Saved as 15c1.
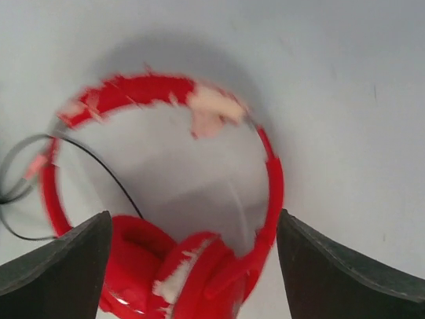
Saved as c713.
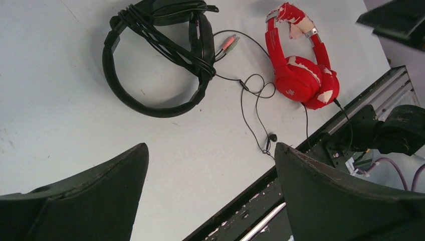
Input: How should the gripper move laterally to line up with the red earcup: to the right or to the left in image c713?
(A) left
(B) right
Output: B
